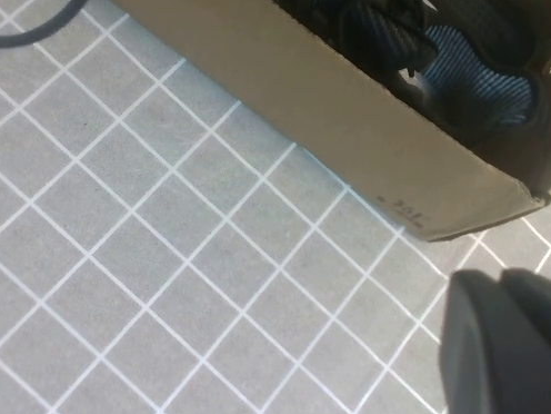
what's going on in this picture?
a brown cardboard box with dark items inside sits on a grey tiled floor with pale grout lines, with a bit of dark cable at the top left and a blurry dark shape at the lower right.

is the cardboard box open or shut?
open at the top

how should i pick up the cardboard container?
support it from underneath or grip two opposite sides, and keep it level so nothing falls out.

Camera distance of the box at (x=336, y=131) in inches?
16.6

